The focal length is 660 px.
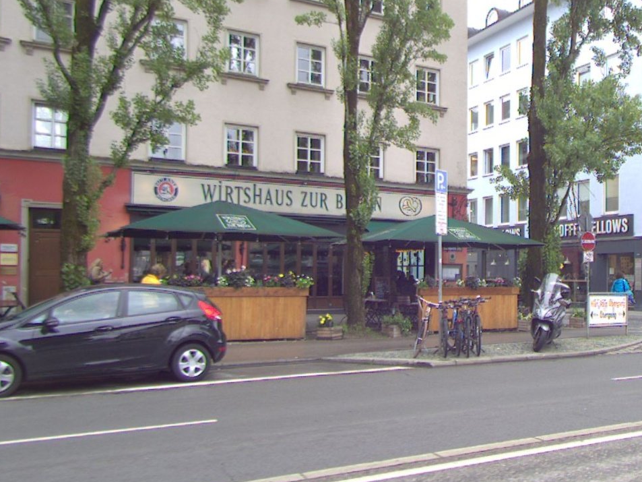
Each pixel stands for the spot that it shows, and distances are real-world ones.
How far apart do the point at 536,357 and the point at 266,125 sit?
13.6 m

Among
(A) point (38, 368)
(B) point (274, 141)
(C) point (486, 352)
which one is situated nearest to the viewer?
(A) point (38, 368)

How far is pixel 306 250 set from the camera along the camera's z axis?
26979 mm

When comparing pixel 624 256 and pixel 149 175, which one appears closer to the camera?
pixel 149 175

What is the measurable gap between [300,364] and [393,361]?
161 cm

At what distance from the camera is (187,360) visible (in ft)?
33.9

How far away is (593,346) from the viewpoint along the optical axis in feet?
43.5

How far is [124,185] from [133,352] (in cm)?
1192

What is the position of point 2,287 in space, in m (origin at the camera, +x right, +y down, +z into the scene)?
(-8.53, 1.25, 19.78)

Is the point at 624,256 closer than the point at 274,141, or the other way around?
the point at 274,141

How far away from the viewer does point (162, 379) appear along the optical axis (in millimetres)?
10258

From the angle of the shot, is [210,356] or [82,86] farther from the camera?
[82,86]

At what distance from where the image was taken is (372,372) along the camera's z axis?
1052 cm

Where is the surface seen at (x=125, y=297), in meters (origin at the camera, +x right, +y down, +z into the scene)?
(-2.86, 0.82, 10.53)

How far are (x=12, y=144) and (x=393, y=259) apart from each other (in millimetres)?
12555

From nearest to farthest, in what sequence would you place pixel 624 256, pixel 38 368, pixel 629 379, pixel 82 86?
1. pixel 629 379
2. pixel 38 368
3. pixel 82 86
4. pixel 624 256

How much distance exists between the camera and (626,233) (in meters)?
29.7

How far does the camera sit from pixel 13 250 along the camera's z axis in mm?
20144

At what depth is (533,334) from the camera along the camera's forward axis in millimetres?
12944

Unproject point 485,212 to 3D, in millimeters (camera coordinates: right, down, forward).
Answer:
(10516, -1784, 41443)

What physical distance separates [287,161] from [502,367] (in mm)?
13891

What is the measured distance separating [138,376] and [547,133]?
1305cm

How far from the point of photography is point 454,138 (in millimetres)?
25581
